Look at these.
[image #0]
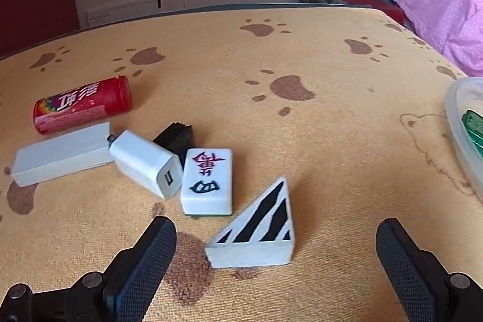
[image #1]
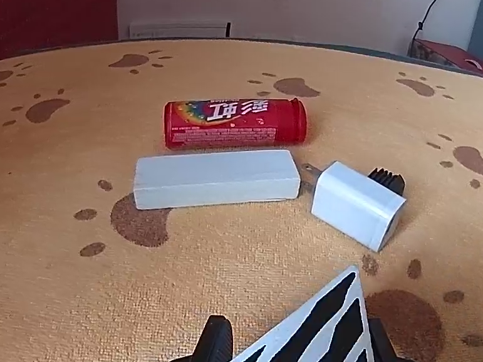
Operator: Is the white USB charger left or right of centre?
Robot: right
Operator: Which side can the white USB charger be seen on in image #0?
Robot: left
